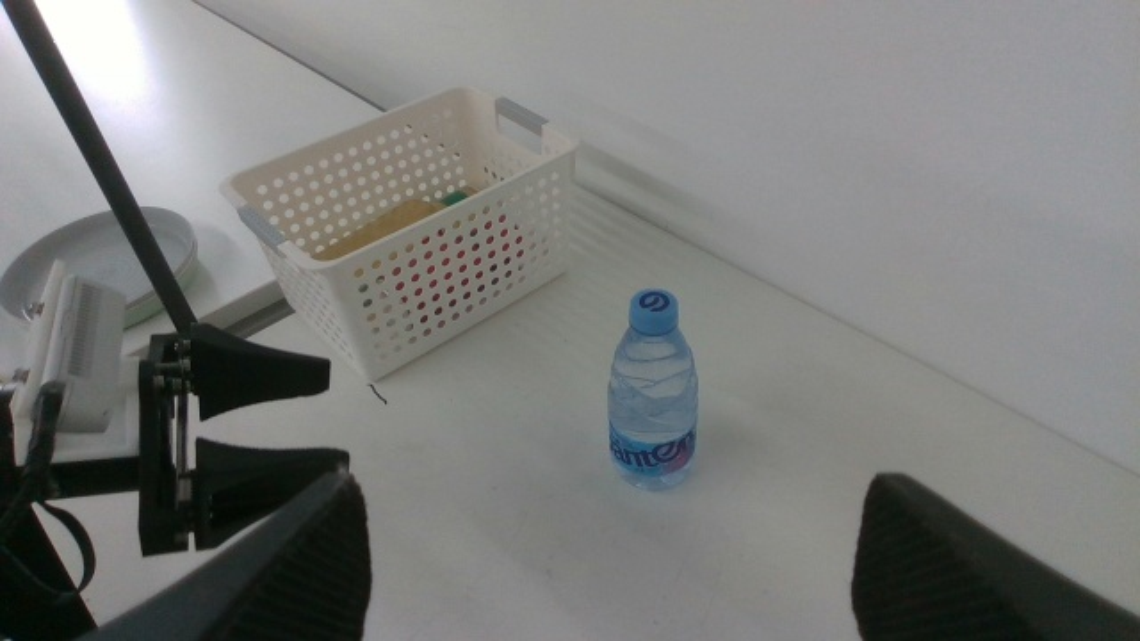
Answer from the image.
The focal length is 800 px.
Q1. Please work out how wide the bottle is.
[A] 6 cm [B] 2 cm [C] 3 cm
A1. [A]

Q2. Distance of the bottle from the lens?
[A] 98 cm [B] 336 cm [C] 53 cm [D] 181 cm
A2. [C]

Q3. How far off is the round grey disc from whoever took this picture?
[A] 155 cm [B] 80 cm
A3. [B]

